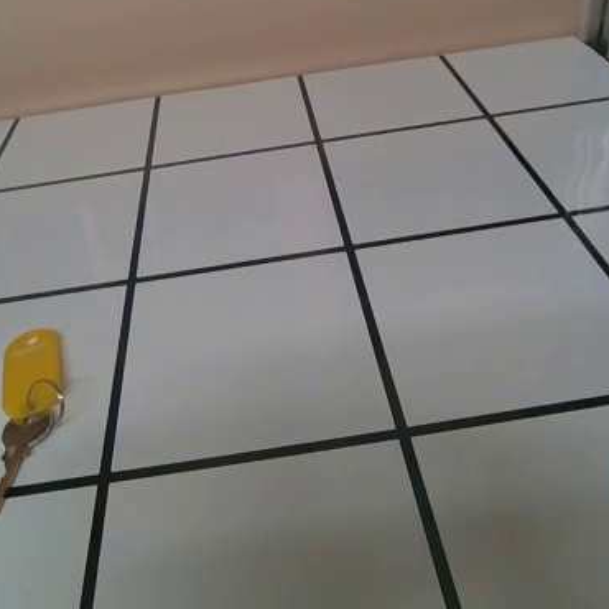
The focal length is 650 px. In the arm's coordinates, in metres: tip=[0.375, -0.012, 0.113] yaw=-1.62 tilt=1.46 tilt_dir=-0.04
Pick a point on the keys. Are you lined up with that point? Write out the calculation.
Keys: pixel (23, 404)
Spot straight below the gripper: below the picture
Offset right in the picture ≈ -0.111 m
Offset up in the picture ≈ 0.107 m
Picture right, in the arm's axes = (cos(yaw), sin(yaw)) = (cos(-1.62), sin(-1.62)) = (-0.049, -0.999)
Picture up, in the arm's axes = (-sin(yaw), cos(yaw)) = (0.999, -0.049)
Move = offset right × picture right + offset up × picture up = -0.111 × (-0.049, -0.999) + 0.107 × (0.999, -0.049) = (0.112, 0.106) m
New position = tip + move = (0.375, -0.012) + (0.112, 0.106) = (0.487, 0.094) m
Length of the move = √(0.112² + 0.106²) = 0.154 m
Lined up (within 0.02 m)? 0.154 ≥ 0.02, so no
